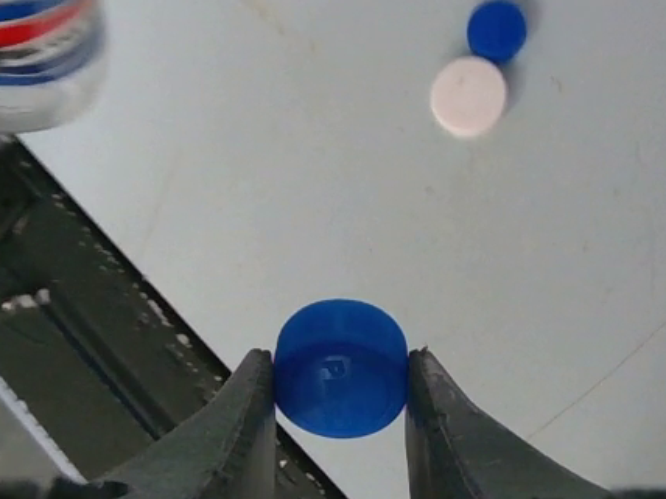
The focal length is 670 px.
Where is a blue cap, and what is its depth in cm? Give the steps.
Position in the image: (341, 378)
Endpoints: (341, 299), (341, 439)
Size in pixels = 439 - 299 = 140 px
Actual size: about 3.0 cm
Depth = focal length * actual size / size in pixels = 670 * 3.0 / 140 = 14.4 cm
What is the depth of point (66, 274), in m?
0.425
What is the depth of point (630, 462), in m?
0.347
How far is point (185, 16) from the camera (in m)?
0.393
